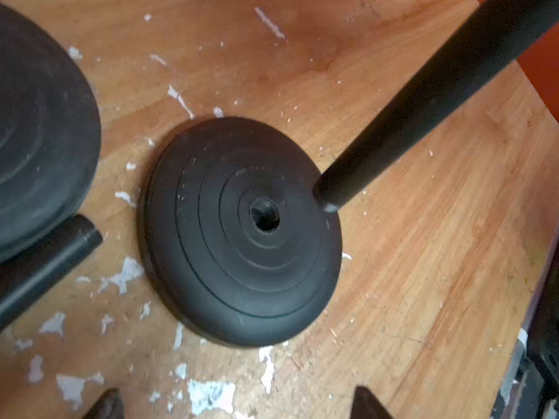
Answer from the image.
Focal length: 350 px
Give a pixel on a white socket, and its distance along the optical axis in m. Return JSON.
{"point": null, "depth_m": null}
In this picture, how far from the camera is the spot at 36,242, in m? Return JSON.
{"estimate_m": 0.122}
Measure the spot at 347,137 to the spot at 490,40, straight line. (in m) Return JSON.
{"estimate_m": 0.166}
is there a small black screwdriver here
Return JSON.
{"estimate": false}
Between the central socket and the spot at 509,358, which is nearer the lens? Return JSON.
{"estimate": "central socket"}
